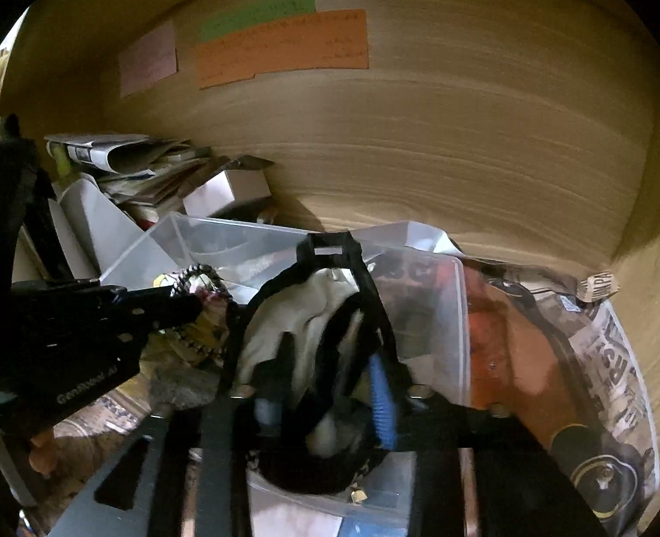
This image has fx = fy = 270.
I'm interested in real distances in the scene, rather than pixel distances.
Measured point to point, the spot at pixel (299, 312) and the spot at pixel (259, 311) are 0.02 meters apart.
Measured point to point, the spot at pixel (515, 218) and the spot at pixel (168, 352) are 0.33 meters apart.
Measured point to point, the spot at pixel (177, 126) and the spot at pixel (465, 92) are 0.35 meters apart.
